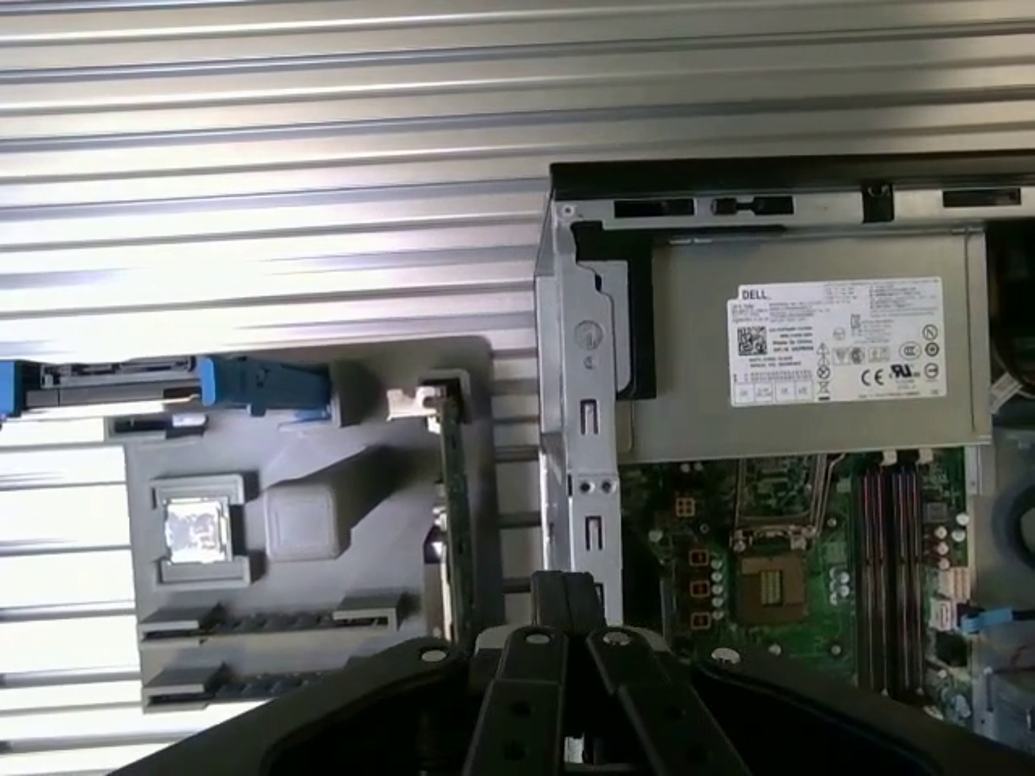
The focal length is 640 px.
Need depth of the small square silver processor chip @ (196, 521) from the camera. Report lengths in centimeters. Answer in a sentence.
The estimated depth of the small square silver processor chip @ (196, 521) from the camera is 36.0 centimeters.
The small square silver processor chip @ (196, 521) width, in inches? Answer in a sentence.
The span of the small square silver processor chip @ (196, 521) from edge to edge is 1.4 inches.
